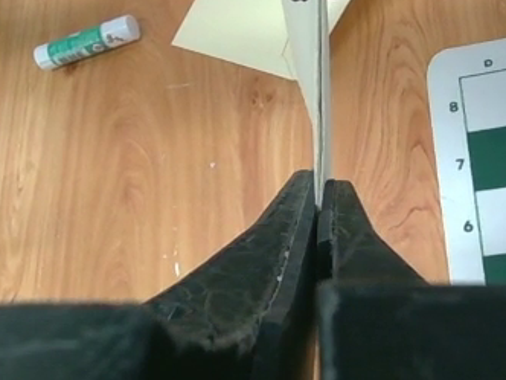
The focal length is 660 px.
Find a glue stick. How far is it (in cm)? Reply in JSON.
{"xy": [115, 31], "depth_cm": 48.9}
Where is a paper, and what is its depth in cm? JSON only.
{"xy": [232, 29], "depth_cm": 47.9}
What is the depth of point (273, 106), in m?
0.442
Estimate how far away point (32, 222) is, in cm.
46.2
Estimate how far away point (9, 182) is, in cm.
48.3
